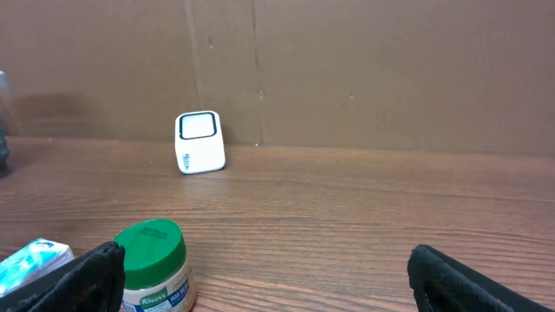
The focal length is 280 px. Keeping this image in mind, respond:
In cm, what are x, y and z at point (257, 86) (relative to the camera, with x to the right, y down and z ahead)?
(-3.7, -14.9, 61.0)

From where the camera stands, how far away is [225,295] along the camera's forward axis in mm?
297

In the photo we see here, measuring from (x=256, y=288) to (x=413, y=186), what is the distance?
315 millimetres

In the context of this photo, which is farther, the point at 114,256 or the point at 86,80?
the point at 86,80

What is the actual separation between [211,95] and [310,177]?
0.30 m

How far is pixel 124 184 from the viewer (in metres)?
0.52

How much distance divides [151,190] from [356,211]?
35.2cm

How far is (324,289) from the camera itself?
11.76 inches

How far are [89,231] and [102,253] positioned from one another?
39.3 centimetres

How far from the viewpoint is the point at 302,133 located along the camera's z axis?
24.96 inches

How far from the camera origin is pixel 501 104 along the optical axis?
52.4 centimetres

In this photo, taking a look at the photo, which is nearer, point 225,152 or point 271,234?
point 271,234

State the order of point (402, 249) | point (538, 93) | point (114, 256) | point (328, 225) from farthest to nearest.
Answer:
point (538, 93)
point (328, 225)
point (402, 249)
point (114, 256)

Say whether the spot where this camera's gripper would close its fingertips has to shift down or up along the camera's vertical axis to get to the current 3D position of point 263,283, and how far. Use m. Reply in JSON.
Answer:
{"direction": "down", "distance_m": 0.107}

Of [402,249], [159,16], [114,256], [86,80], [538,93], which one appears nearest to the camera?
[114,256]

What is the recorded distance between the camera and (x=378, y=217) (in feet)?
1.31

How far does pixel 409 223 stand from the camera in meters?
0.39

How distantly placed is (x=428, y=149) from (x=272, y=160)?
0.33 metres

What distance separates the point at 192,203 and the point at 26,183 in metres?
0.36

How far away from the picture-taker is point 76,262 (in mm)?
76

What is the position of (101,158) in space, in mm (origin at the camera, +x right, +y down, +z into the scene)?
(-395, 7, 638)

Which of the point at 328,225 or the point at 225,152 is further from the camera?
the point at 225,152

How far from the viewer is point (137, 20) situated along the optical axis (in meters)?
0.61

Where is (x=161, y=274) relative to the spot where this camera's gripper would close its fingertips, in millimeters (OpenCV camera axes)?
(-97, 67, 144)

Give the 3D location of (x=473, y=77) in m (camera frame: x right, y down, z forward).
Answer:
(0.368, -0.143, 0.516)

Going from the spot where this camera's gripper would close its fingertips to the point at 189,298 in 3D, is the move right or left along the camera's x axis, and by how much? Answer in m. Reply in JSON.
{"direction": "left", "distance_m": 0.084}

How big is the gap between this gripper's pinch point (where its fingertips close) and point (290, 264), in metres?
0.26
